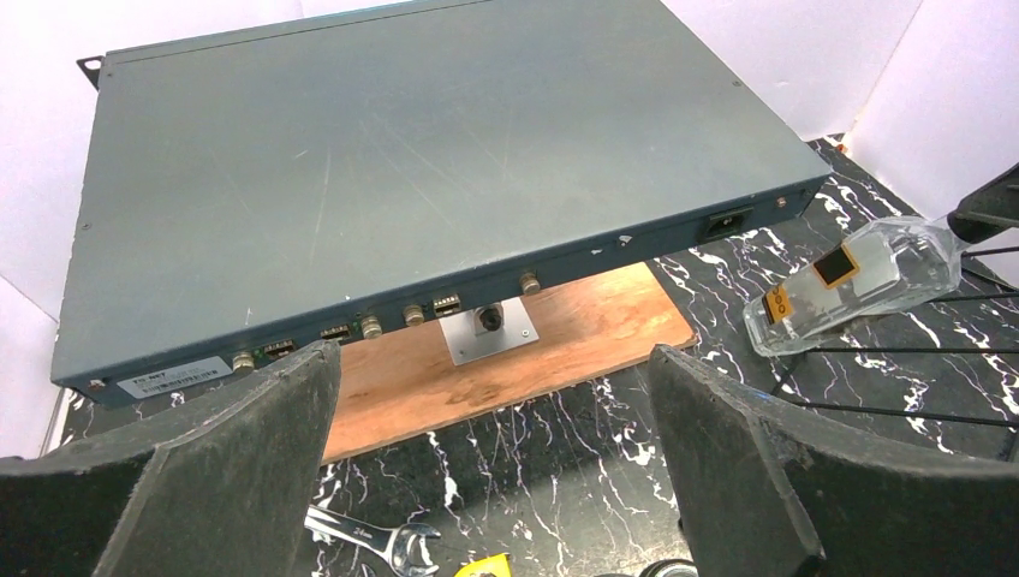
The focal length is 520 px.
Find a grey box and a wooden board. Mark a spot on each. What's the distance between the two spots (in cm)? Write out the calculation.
Grey box: at (355, 162), depth: about 32.0 cm
Wooden board: at (603, 317), depth: about 60.8 cm
Difference across the image: about 23.7 cm
Depth difference = 60.8 - 32.0 = 28.8 cm
Total distance = sqrt(difference across the image^2 + depth difference^2) = sqrt(23.7^2 + 28.8^2) = 37.3 cm
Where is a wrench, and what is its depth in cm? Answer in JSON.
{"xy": [391, 543], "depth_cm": 46.5}
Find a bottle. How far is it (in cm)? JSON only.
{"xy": [893, 267], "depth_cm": 36.4}
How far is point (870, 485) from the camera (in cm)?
6.1
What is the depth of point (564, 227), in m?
0.290
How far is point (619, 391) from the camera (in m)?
0.558
